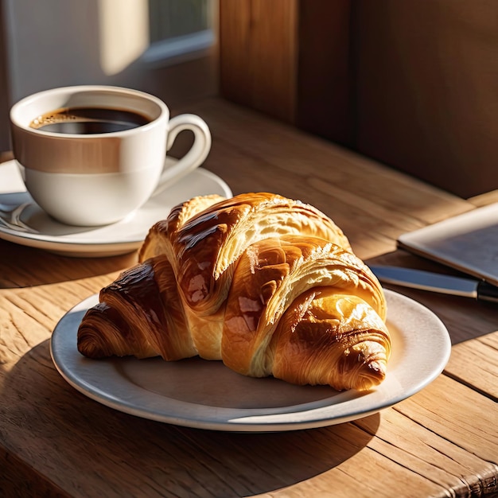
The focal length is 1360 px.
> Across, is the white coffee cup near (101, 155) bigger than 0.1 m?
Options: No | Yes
No
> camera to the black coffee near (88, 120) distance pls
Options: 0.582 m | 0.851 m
0.851 m
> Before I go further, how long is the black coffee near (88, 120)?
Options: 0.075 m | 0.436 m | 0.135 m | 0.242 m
0.075 m
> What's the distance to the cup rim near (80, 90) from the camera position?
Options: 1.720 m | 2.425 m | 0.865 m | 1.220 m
0.865 m
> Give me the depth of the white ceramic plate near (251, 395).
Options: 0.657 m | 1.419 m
0.657 m
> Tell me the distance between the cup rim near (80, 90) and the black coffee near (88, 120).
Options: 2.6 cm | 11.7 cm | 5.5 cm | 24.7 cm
2.6 cm
